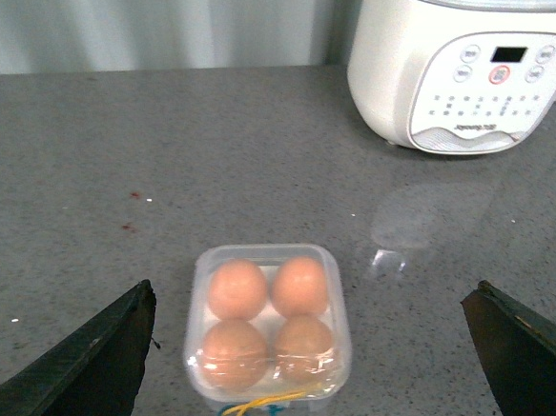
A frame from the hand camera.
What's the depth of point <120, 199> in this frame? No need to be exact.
38 cm
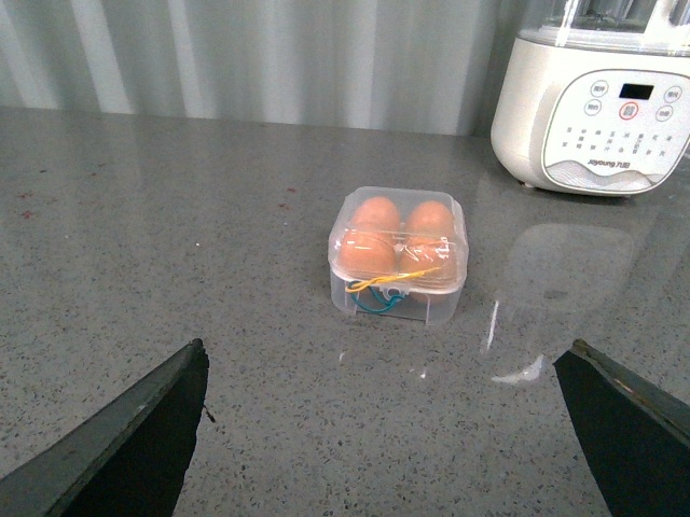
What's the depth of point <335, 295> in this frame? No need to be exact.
32 cm
